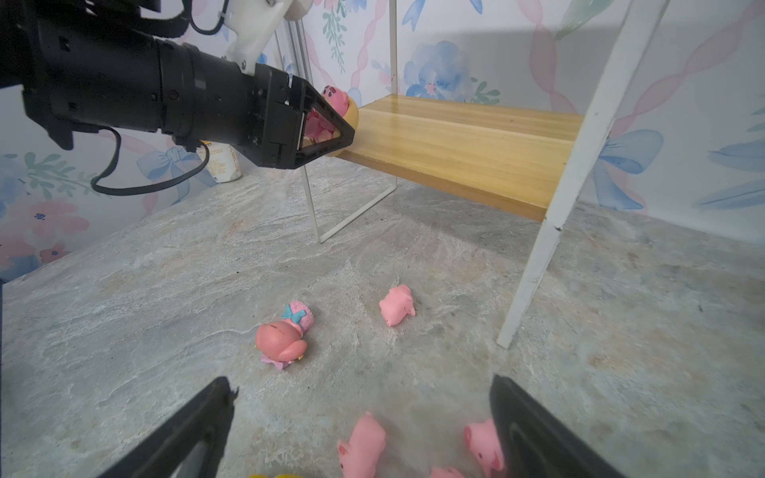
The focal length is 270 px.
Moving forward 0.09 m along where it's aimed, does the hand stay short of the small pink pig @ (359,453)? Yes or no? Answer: no
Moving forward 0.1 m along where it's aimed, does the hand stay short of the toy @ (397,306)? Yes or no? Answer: yes
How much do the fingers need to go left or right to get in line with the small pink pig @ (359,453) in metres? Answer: 0.005 m left
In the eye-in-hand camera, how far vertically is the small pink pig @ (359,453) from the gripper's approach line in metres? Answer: 0.134 m down
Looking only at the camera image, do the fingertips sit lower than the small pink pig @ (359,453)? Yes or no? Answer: no
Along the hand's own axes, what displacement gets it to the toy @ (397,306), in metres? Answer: 0.033 m right, 0.107 m down and 0.173 m forward
